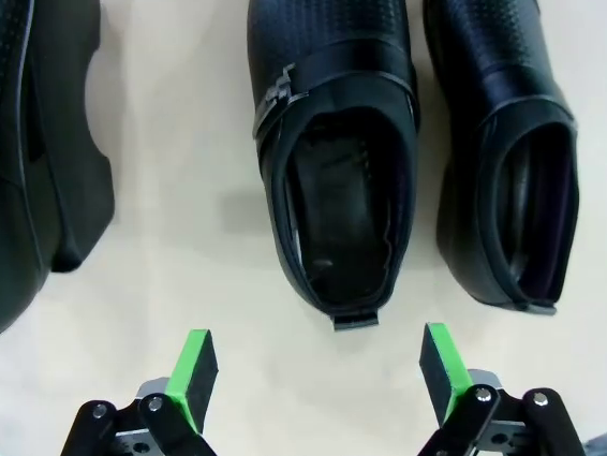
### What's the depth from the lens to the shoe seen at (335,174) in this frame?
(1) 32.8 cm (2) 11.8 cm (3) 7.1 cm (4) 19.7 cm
(4)

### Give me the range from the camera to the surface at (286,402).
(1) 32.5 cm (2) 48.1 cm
(1)

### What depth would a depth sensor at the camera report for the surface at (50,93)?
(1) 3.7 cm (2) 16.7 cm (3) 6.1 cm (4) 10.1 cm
(2)

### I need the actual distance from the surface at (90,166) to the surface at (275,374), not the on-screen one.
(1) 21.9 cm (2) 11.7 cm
(1)

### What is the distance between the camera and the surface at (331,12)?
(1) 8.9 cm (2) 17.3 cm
(2)

